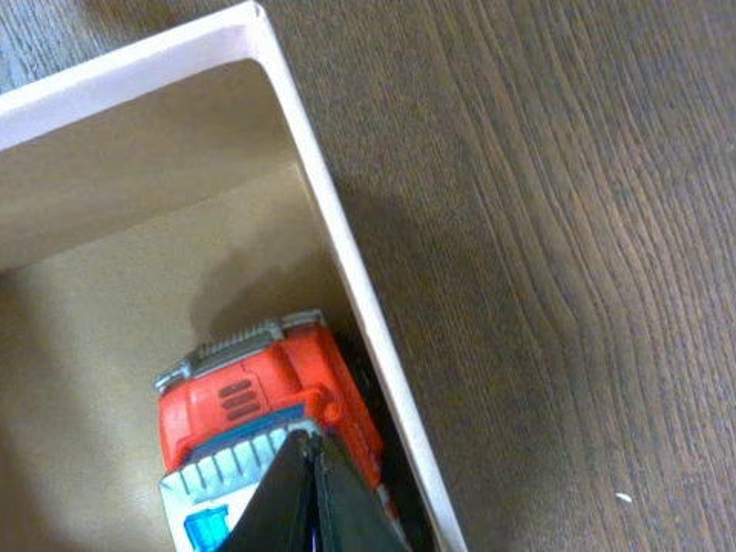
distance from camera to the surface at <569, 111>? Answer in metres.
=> about 0.180 m
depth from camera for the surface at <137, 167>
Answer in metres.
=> about 0.114 m
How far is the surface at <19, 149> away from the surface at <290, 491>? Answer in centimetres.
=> about 7.3 cm
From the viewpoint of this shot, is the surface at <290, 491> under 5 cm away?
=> no
